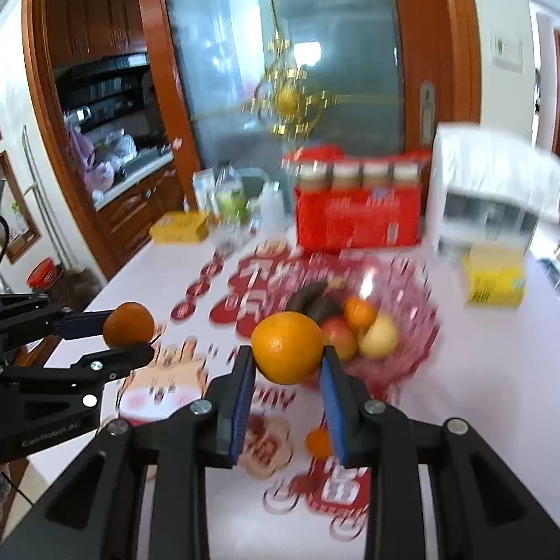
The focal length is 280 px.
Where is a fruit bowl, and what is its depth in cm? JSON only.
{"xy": [395, 286], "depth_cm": 46.0}
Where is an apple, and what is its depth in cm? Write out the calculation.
Position in the image: (337, 333)
Edges: (328, 319), (351, 357)
Size in the image = √((351 − 328)² + (357 − 319)²) = 44 px
Physical size ≈ 6.6 cm
Depth = focal length × physical size / size in the image = 280 × 6.6 / 44 = 42.0 cm
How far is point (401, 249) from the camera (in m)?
0.609
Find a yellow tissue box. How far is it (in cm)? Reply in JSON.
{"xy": [494, 272], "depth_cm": 42.9}
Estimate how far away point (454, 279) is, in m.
0.515
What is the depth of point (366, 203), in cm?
54.7
